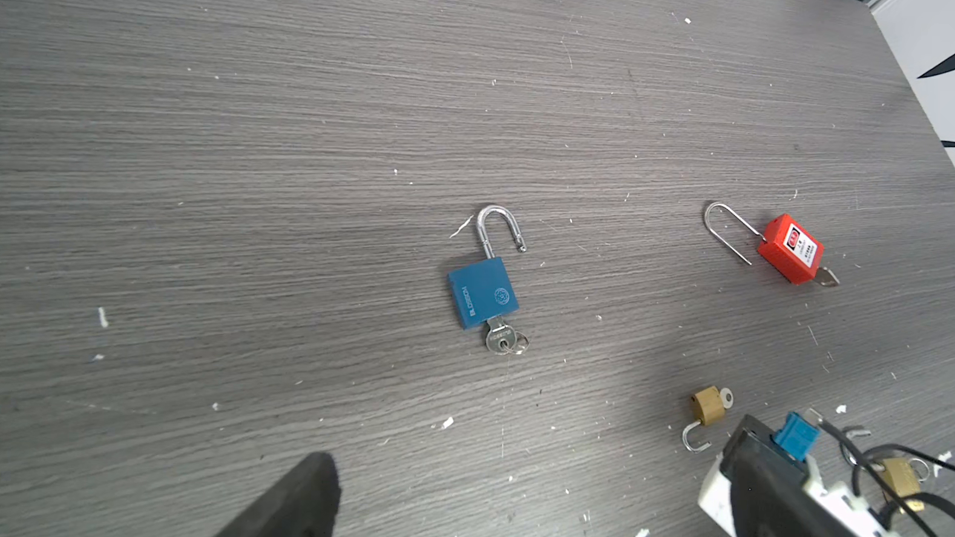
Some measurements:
Question: Relative to the gripper in the camera image, which side does the red lock leave unoccupied, right or left?
Answer: Left

Question: To find the red lock in a copy of this photo flipped top-to-bottom, should you look on the left or right?
Answer: Right

